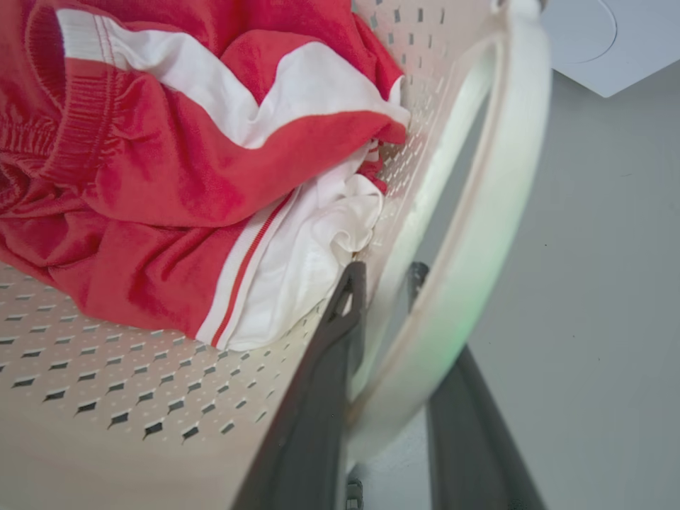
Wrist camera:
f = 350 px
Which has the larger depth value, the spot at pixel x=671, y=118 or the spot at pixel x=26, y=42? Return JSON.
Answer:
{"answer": "spot at pixel x=671, y=118"}
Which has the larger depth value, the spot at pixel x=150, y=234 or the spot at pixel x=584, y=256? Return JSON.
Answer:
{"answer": "spot at pixel x=584, y=256"}
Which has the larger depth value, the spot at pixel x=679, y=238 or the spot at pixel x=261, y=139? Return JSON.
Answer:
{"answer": "spot at pixel x=679, y=238"}
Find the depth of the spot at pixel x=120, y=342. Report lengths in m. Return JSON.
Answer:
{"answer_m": 0.184}
